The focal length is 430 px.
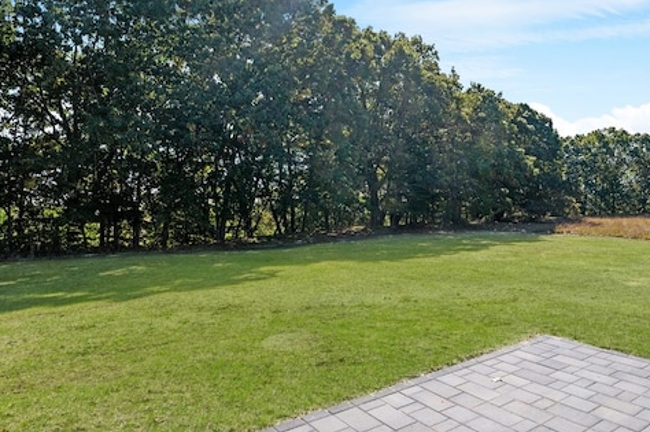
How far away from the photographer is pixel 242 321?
5298 millimetres

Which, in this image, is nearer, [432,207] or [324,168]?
[324,168]

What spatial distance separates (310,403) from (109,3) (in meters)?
14.0

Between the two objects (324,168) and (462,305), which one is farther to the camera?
(324,168)

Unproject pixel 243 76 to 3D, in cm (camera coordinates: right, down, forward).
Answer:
(-277, -478, 1479)

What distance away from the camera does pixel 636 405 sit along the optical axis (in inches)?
121

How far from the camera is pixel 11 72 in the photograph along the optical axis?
12.9 m

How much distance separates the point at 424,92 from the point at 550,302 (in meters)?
14.8

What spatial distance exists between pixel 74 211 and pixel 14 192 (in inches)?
68.3

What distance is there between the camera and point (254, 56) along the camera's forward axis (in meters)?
15.3

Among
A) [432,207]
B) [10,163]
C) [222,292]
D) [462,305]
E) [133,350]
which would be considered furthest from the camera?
[432,207]

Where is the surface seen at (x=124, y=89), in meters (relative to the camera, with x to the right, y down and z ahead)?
(-6.15, -3.89, 13.48)

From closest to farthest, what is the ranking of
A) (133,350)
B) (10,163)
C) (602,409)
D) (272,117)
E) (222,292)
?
1. (602,409)
2. (133,350)
3. (222,292)
4. (10,163)
5. (272,117)

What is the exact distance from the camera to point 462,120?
67.3 ft

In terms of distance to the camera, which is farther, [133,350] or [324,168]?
[324,168]

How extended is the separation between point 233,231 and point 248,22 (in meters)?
7.71

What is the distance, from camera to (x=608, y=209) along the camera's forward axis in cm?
3022

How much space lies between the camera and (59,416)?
3.15 m

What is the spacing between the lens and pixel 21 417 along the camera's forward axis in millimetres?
3151

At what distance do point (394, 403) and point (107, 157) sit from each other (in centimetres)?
1379

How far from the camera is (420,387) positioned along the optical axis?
3.45 m

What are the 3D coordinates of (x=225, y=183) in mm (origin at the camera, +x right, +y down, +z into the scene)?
(-3666, -1236, 16195)

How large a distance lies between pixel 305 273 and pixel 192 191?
833 centimetres
